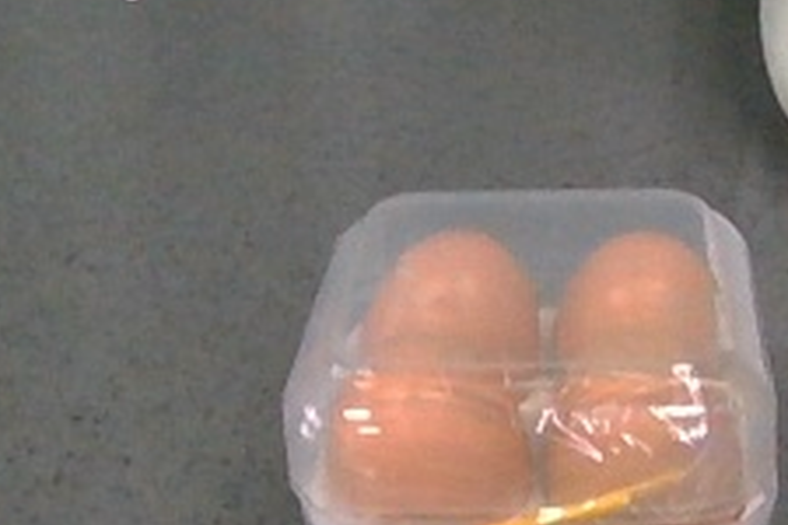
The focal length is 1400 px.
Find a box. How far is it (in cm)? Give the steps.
Pixel: (534, 376)
Endpoints: (285, 428), (772, 428)
Span in pixels = 772 - 285 = 487 px
Physical span ≈ 9.7 cm
Depth = focal length × physical span / span in pixels = 1400 × 9.7 / 487 = 27.9 cm
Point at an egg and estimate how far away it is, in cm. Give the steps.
Pixel: (642, 292)
Endpoints: (562, 301), (716, 301)
Span in pixels = 716 - 562 = 154 px
Physical span ≈ 3.4 cm
Depth = focal length × physical span / span in pixels = 1400 × 3.4 / 154 = 30.9 cm
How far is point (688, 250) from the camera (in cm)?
30.8
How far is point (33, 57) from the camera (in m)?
0.58
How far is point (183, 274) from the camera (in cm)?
43.2
